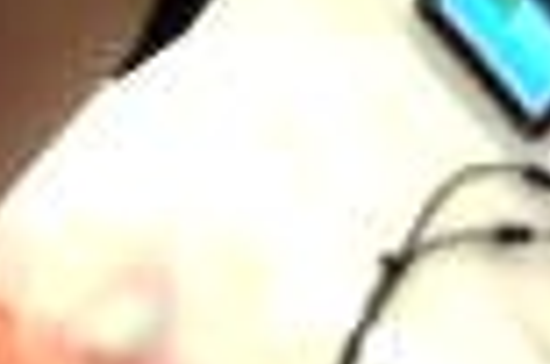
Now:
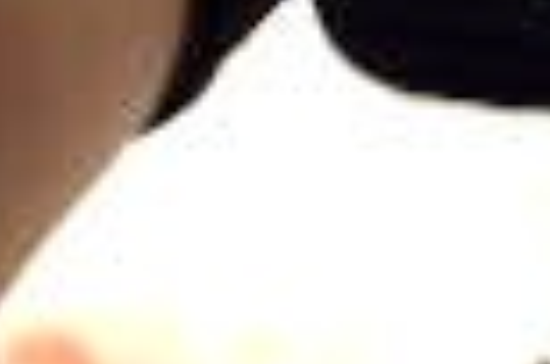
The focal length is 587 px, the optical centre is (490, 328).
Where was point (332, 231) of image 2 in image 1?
[181, 154]
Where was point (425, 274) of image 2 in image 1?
[269, 171]
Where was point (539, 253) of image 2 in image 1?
[370, 134]
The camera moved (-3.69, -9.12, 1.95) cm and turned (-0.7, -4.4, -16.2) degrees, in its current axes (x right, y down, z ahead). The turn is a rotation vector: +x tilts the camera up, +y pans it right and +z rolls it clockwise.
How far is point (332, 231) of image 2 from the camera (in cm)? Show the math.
In image 1: (181, 154)
Lens distortion: too large to triangulate
Depth by eye: about 26.9 cm
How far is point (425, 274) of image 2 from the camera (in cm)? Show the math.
In image 1: (269, 171)
Lens distortion: too large to triangulate
Depth by eye: about 28.8 cm
